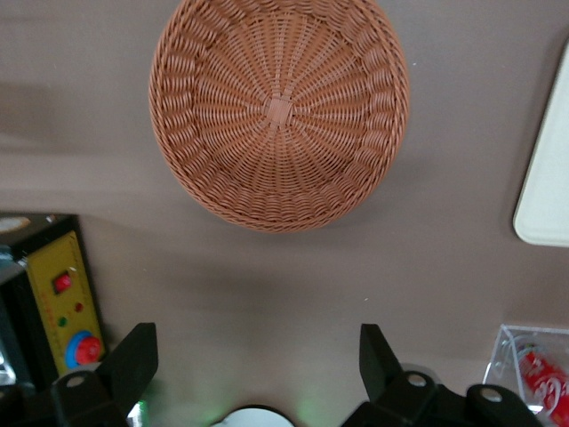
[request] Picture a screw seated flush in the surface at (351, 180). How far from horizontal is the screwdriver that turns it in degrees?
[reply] 35
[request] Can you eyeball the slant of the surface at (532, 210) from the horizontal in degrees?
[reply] 2
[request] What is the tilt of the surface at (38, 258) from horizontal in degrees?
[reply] 86
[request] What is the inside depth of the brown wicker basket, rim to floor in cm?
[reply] 5.0
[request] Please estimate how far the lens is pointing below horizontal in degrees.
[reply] 69
